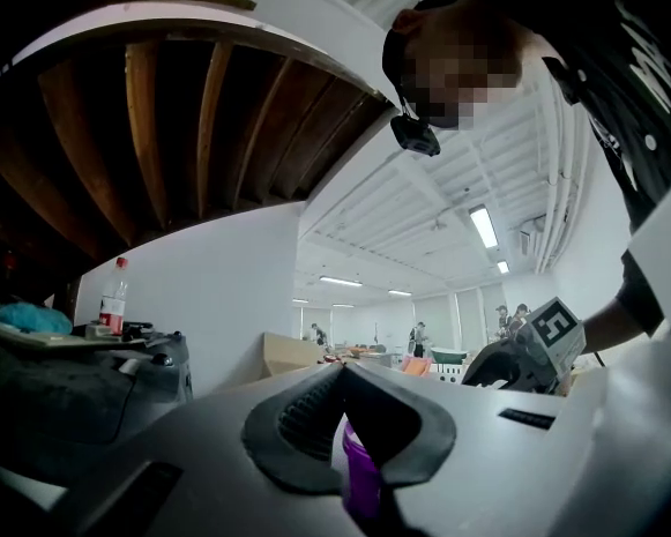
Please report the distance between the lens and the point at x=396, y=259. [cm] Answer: The depth is 362.1 centimetres.
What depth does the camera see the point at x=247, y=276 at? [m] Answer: Estimated at 1.356 metres.
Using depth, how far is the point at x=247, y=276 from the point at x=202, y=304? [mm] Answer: 410 millimetres
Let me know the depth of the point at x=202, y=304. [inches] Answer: It's roughly 42.8 inches from the lens.
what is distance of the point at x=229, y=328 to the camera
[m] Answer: 1.170 metres.
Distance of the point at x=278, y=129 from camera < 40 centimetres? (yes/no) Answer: no
